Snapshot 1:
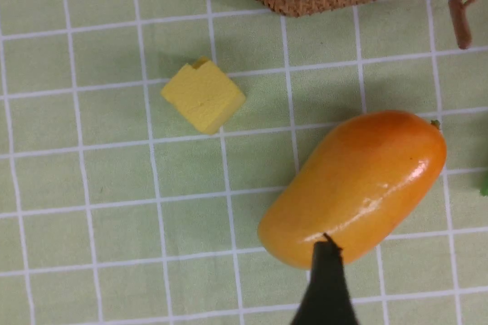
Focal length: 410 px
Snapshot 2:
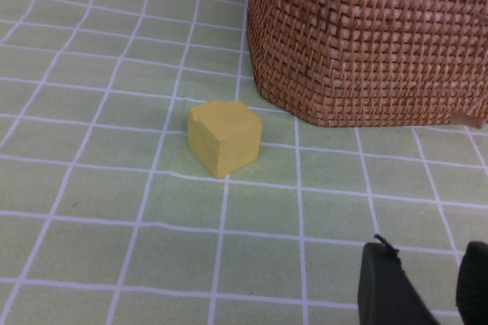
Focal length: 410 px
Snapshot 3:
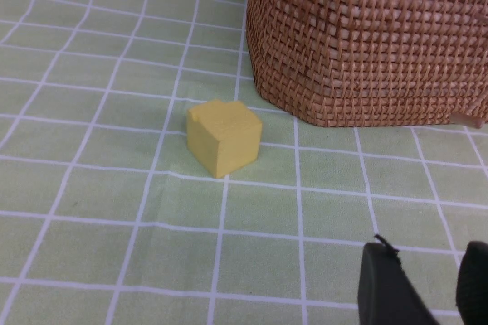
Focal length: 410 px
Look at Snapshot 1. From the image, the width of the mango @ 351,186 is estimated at 6 centimeters.
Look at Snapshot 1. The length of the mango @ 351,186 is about 11 centimeters.
